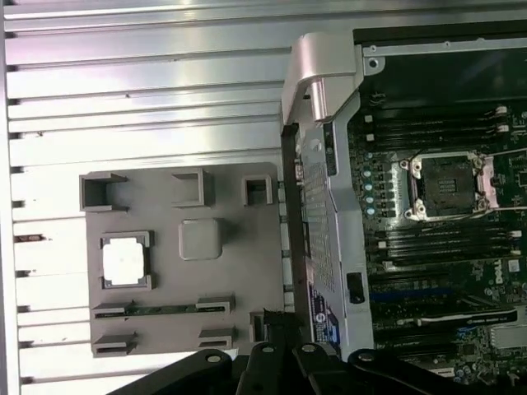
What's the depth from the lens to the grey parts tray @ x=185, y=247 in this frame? 22.9 centimeters.
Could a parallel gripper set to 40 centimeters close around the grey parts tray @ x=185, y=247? Yes.
